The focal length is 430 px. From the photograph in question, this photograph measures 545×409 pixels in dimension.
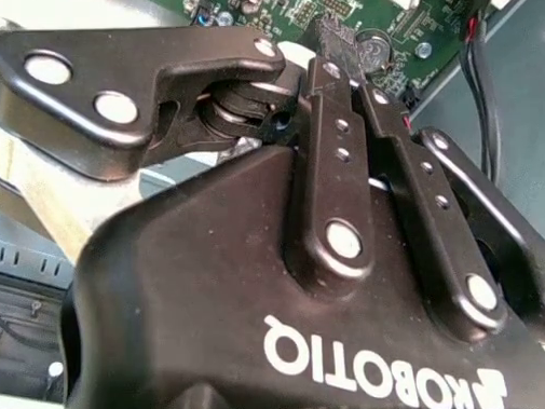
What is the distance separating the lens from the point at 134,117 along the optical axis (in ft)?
0.224

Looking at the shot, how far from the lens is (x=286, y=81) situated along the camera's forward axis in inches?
4.19

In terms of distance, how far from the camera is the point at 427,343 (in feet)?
0.212

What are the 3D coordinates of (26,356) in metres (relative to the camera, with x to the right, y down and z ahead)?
(-0.119, 0.073, 0.210)

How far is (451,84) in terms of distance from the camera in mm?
216

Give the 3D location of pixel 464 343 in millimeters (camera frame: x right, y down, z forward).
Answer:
(30, 22, 67)

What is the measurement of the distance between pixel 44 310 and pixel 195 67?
0.196 m

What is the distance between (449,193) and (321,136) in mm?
30

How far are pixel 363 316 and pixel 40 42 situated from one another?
0.067 metres

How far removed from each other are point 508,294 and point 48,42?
0.328 ft

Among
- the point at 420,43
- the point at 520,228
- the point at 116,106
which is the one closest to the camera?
the point at 116,106

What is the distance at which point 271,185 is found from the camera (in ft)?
0.245

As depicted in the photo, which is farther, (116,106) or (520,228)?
(520,228)

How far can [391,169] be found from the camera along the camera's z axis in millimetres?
91

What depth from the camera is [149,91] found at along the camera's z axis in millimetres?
74

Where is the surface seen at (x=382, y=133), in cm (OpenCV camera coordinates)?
(2.5, -1.6, 9.8)

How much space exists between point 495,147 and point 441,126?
0.061 m

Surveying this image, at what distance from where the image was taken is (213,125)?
0.104m

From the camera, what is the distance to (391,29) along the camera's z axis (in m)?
0.207

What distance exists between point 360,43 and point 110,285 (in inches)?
7.37

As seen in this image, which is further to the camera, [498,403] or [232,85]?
[232,85]

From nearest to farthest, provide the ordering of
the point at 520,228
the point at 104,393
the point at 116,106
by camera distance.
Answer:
the point at 104,393, the point at 116,106, the point at 520,228
